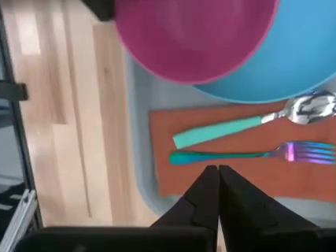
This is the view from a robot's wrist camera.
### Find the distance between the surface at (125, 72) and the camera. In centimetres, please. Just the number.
34.4

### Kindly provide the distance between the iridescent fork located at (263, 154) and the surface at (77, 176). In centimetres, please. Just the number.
28.5

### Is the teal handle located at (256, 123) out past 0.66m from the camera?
Nope

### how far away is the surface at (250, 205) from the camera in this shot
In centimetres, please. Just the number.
6.7

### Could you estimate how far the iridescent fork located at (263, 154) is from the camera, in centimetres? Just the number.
30.4

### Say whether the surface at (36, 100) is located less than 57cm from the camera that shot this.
Yep

